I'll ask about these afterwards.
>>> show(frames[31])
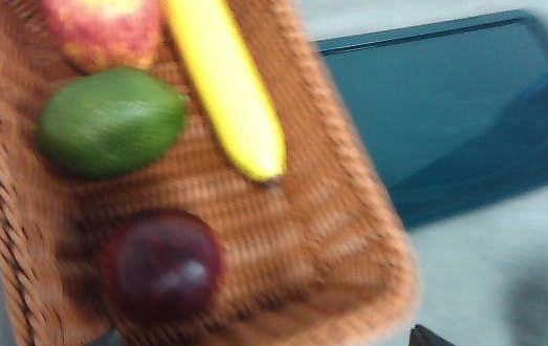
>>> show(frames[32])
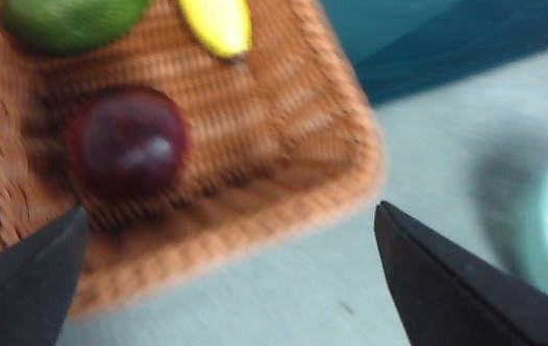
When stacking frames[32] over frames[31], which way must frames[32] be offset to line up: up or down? Down
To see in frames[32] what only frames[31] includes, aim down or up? Up
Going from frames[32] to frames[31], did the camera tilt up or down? Up
